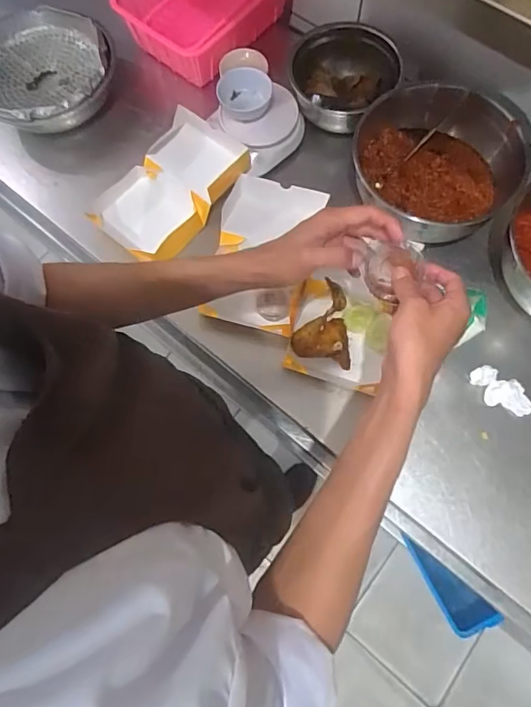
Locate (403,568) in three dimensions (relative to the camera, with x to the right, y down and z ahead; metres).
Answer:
(0.391, 0.598, 1.454)

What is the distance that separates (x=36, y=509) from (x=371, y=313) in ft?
1.990

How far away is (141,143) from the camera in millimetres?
880

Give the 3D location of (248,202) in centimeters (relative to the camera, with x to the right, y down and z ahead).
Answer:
(-3.0, -26.5, 84.2)

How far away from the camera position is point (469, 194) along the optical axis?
773mm

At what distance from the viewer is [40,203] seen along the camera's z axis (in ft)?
2.862

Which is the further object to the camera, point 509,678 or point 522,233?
point 509,678

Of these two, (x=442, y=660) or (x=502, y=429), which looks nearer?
(x=502, y=429)

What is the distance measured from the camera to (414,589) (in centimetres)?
143.4

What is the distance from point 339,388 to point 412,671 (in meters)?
1.037

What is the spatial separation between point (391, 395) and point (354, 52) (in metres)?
0.703

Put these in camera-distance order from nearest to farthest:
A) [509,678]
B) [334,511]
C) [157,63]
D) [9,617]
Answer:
[9,617] < [334,511] < [157,63] < [509,678]

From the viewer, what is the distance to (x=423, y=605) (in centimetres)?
141.9

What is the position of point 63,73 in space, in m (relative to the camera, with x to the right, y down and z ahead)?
(-0.376, -0.523, 0.887)

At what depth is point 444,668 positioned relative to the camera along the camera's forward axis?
1.363 m

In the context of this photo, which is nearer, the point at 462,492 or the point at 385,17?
the point at 462,492

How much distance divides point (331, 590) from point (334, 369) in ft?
1.295

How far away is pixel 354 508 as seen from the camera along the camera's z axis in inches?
16.51

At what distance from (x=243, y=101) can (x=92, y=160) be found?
296 mm

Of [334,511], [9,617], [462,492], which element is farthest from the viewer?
[462,492]

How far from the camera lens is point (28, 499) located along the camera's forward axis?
0.215 metres

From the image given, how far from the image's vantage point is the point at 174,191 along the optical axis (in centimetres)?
83.2

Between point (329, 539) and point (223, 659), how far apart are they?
203mm
